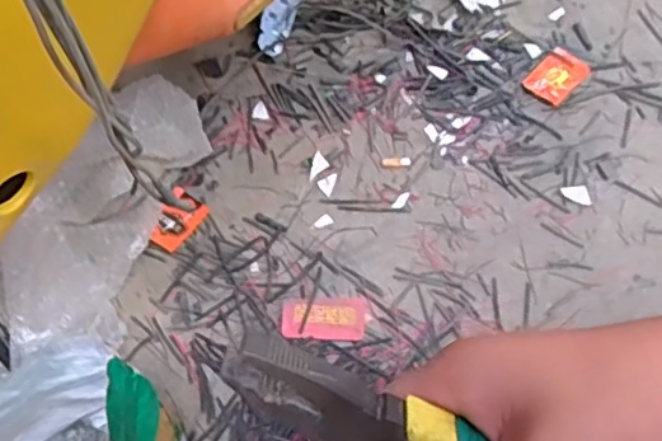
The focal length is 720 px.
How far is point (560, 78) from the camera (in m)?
0.868
